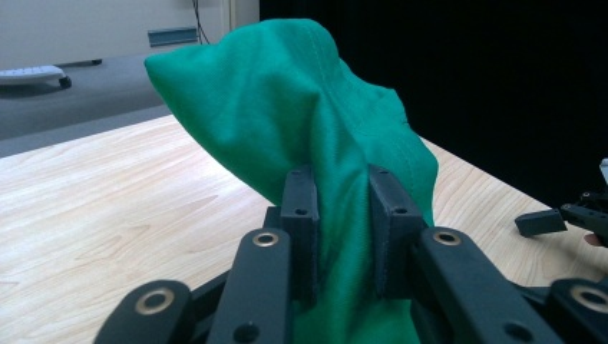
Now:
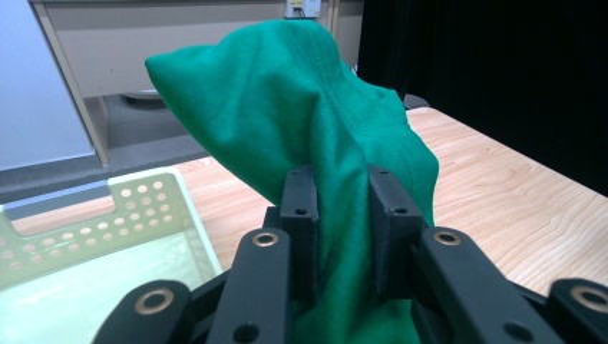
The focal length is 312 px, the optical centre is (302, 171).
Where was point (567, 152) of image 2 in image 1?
[462, 121]
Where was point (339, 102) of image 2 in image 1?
moved
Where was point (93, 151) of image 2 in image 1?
out of view
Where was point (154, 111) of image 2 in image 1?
[19, 99]
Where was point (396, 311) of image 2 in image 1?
on the gripper
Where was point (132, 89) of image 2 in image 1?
out of view
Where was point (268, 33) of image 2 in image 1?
moved
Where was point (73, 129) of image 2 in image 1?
out of view
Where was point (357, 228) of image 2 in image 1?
moved
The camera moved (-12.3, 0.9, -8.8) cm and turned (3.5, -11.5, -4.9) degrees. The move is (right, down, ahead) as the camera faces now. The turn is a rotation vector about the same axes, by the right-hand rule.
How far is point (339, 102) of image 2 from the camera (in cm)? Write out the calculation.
Same point in image 1: it moved, so can't triangulate
Estimated depth ≈ 13.0 cm
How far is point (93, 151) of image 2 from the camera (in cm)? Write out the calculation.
Same point in image 1: out of view, so can't triangulate
Estimated depth ≈ 133.6 cm
